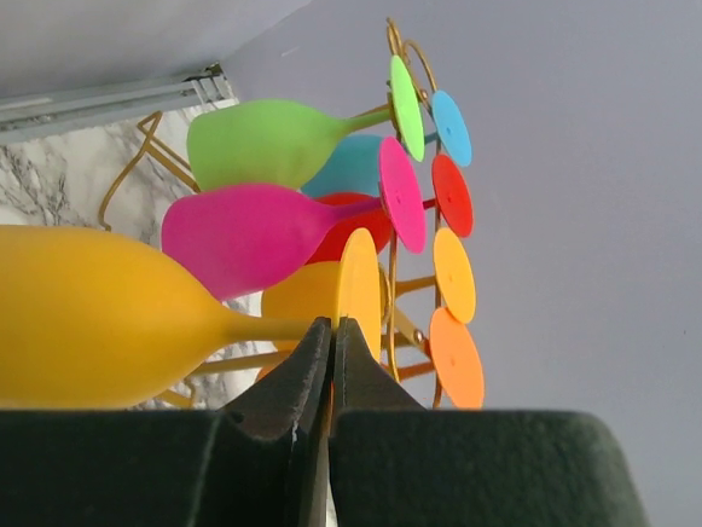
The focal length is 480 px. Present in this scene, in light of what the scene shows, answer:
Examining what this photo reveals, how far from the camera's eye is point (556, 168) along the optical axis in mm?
596

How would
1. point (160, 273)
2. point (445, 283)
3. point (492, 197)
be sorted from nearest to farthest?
1. point (160, 273)
2. point (445, 283)
3. point (492, 197)

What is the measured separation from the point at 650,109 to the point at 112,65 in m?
0.598

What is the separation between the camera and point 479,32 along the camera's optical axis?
1.875ft

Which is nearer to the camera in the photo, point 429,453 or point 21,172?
point 429,453

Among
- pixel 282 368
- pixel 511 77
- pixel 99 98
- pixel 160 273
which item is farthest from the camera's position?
pixel 511 77

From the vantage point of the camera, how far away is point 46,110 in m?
0.482

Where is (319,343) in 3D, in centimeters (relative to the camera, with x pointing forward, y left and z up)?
(11.7, 0.8, -2.0)

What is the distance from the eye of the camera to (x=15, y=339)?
0.527 feet

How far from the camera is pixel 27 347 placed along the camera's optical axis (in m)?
0.161

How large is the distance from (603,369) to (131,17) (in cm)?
72.3

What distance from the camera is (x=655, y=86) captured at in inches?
20.33

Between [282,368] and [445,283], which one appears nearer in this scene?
[282,368]

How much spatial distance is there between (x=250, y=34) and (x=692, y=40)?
1.769 feet

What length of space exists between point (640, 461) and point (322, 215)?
69.5 centimetres

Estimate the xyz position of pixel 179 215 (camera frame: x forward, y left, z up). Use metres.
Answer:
(0.339, 0.122, 0.034)

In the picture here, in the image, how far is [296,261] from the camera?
1.108 feet

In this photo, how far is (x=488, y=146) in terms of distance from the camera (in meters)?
0.621

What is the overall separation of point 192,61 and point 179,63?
32 millimetres

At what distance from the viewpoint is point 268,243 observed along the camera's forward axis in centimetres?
32.2

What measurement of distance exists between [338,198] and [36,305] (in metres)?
0.300

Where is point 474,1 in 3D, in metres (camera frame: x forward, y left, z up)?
(0.560, -0.147, 0.312)

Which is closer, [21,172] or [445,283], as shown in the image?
[445,283]
